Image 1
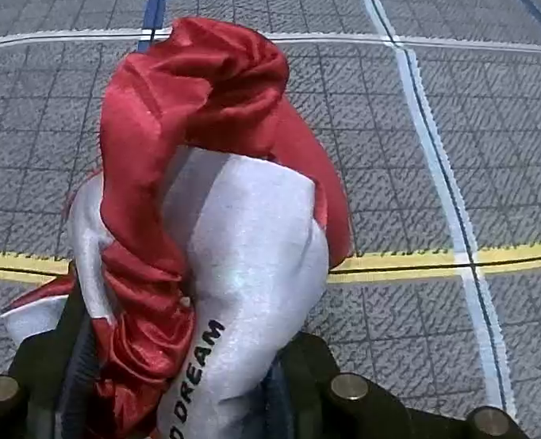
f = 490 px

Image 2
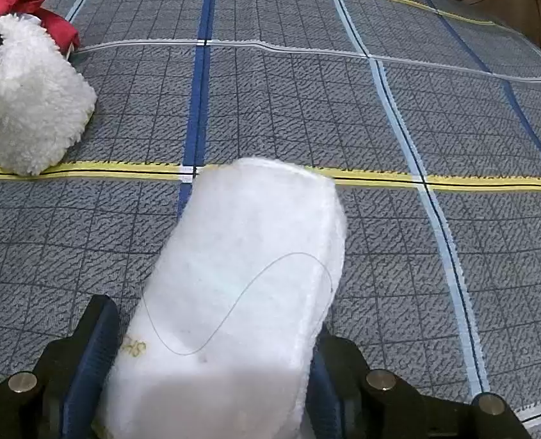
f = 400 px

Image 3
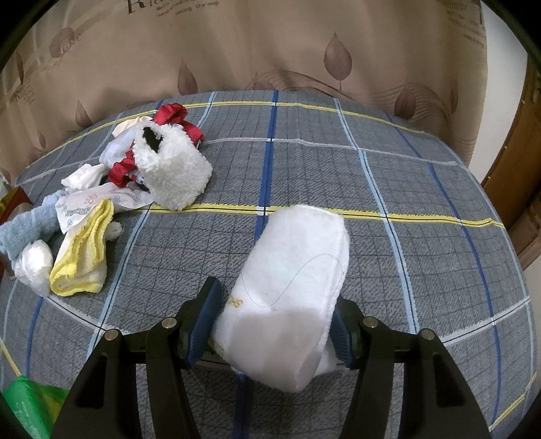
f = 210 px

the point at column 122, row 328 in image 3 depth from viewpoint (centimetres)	10.0
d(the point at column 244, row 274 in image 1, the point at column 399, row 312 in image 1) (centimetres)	6.3
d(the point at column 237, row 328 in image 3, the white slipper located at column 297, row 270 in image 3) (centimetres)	3.6
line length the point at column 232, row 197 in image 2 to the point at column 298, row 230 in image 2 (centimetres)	1.8
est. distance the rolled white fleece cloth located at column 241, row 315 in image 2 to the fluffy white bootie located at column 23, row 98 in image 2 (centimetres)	11.2
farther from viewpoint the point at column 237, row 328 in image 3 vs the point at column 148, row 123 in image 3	point at column 148, row 123 in image 3
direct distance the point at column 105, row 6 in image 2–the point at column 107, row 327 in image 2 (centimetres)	25.3
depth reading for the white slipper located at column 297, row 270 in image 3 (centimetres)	8.7
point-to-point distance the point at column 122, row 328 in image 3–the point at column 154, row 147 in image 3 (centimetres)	12.7
